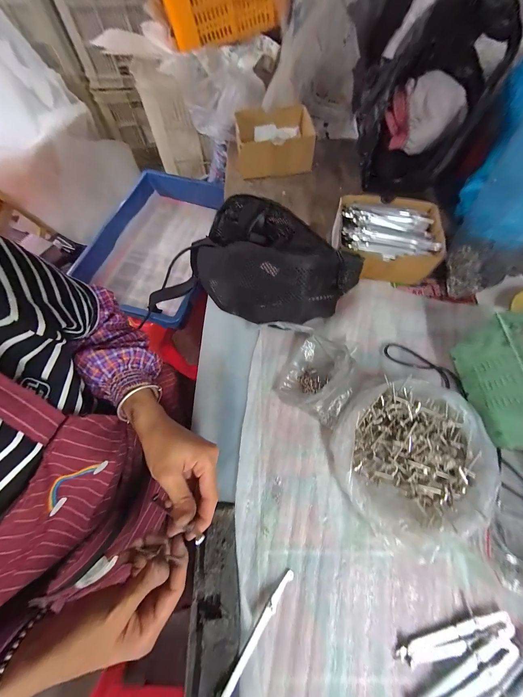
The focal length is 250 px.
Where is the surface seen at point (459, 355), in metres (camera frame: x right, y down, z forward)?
(0.286, 0.010, 0.359)

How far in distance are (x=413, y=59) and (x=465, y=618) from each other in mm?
787

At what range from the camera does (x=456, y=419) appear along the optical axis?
31.0 cm

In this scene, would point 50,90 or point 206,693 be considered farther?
point 50,90

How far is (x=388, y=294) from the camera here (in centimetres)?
40.2

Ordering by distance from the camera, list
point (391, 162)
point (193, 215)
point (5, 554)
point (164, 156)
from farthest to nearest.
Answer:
1. point (164, 156)
2. point (193, 215)
3. point (391, 162)
4. point (5, 554)

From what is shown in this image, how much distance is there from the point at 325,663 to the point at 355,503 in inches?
6.09

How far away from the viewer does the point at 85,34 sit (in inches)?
41.36

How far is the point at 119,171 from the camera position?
1.360 meters

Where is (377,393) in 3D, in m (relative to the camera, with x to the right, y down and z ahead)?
(0.155, 0.060, 0.333)

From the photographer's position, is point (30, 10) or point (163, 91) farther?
point (30, 10)

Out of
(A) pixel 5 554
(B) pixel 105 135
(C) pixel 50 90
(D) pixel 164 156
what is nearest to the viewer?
(A) pixel 5 554

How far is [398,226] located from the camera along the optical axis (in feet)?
1.318

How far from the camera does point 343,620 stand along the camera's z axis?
269 millimetres

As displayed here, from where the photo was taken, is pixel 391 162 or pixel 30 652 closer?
pixel 30 652

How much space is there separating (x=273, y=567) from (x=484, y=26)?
0.779 meters

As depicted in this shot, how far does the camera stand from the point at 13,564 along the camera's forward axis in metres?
0.216

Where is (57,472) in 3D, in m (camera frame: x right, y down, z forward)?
(-0.192, 0.117, 0.235)

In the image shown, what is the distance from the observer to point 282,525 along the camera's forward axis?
0.303 m

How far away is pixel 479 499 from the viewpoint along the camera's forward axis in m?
0.287

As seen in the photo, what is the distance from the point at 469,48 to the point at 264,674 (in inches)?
33.83

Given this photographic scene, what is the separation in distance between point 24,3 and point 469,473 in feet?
6.561

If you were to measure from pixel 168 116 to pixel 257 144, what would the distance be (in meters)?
0.558
